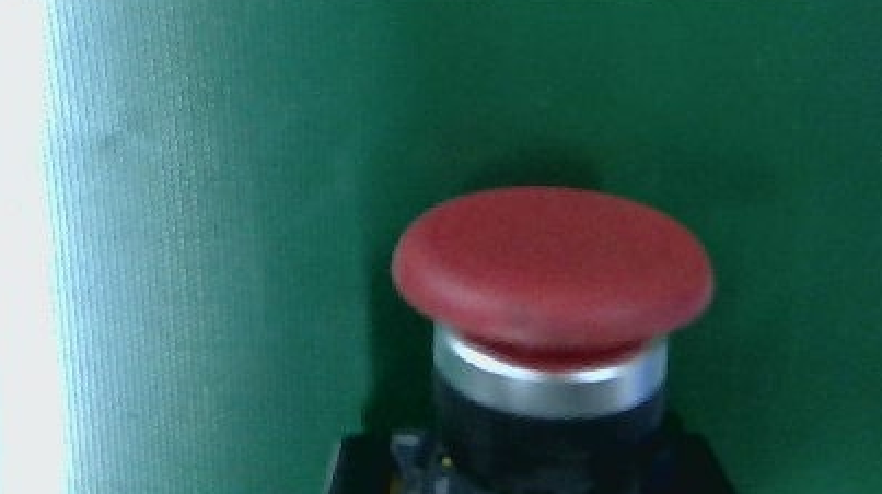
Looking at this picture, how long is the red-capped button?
About 0.041 meters
